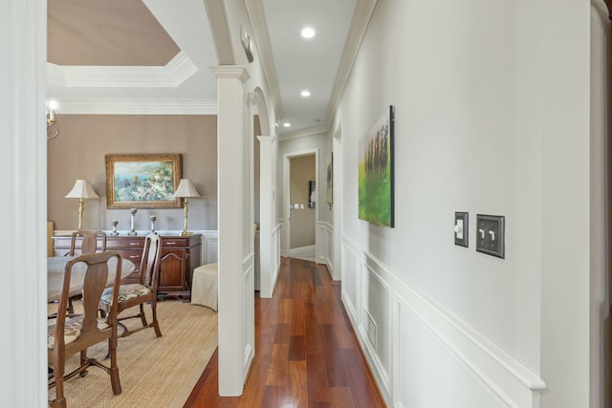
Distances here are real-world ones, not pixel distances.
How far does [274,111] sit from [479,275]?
177 inches

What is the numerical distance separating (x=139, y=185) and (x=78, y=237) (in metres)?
1.04

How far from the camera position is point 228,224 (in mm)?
2164

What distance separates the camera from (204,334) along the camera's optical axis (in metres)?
3.20

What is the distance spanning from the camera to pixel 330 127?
611 centimetres

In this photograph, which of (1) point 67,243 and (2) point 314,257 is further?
(2) point 314,257

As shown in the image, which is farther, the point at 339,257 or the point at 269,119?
the point at 339,257

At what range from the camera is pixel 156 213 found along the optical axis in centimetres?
482

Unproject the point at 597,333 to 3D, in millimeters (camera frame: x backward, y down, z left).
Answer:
(-755, 309, -692)

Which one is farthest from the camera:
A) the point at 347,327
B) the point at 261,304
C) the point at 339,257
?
the point at 339,257

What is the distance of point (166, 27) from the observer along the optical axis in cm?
286

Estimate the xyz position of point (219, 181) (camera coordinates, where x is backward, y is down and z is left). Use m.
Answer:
(-2.17, -0.16, 0.59)

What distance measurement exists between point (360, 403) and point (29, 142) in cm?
225

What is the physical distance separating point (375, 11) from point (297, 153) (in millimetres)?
4720

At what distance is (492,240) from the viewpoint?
0.92 m

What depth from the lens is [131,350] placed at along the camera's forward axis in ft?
9.36

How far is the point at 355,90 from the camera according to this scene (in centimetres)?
327

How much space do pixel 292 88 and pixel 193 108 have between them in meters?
1.55

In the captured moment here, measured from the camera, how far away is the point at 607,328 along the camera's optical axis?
0.75m

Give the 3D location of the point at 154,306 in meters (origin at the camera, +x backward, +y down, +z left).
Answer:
(-3.11, 1.00, 1.48)

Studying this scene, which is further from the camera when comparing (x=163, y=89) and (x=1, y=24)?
(x=163, y=89)

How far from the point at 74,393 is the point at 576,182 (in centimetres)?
301

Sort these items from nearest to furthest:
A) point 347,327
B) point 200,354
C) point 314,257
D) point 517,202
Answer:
point 517,202 < point 200,354 < point 347,327 < point 314,257
